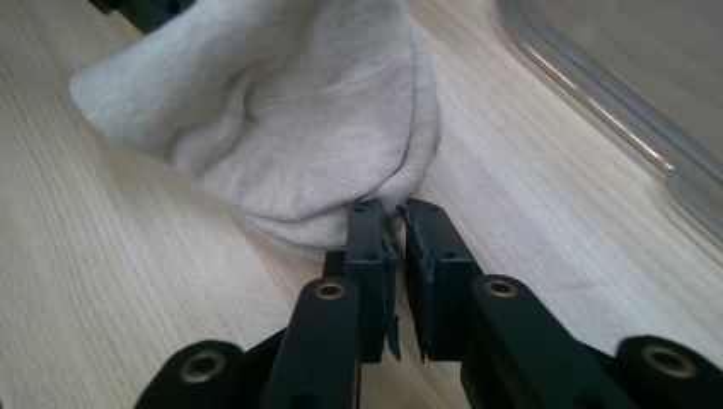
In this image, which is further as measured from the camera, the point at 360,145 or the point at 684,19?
the point at 684,19

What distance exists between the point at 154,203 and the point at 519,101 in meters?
0.129

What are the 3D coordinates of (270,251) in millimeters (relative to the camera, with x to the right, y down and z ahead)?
(-28, 15, 116)

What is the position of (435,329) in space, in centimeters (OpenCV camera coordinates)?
(1.4, 2.3, 6.7)

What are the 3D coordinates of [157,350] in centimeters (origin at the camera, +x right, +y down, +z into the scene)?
(-6.0, 4.3, 10.8)

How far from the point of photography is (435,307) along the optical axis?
0.217ft

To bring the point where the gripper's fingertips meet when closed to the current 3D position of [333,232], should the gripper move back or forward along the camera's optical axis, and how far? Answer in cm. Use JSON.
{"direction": "back", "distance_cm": 2.1}

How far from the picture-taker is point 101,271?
11.6 centimetres

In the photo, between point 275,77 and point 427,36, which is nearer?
point 275,77

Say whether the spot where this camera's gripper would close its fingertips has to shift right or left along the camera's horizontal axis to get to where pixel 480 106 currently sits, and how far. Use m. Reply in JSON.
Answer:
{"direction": "right", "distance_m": 0.033}

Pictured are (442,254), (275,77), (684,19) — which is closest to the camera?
(442,254)

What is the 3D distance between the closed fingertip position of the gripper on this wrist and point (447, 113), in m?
0.047

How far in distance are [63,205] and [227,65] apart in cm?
9.1

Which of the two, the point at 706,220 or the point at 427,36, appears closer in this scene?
the point at 706,220

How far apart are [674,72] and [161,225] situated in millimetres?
183

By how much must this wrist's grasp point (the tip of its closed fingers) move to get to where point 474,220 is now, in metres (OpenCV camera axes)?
(0.027, -0.001, 0.004)

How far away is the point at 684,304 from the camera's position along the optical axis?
0.346ft

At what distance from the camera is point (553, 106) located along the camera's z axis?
0.128m

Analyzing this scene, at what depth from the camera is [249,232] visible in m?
0.118

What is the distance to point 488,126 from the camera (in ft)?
0.415

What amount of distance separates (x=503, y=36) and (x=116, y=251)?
0.155 meters

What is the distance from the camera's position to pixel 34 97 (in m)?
0.139

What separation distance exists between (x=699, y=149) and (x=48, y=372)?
0.213m

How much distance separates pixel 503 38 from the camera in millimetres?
138

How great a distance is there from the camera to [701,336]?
4.04 inches

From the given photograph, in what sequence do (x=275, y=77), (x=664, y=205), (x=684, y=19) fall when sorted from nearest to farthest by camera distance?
(x=275, y=77) < (x=664, y=205) < (x=684, y=19)
